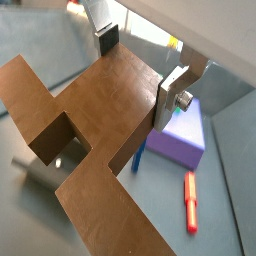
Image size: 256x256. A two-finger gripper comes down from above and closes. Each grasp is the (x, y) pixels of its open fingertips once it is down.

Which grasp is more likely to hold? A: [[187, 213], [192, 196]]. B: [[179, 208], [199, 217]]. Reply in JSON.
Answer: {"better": "B", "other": "too_narrow"}

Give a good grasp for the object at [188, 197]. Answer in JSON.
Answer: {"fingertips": [[178, 198], [200, 207]]}

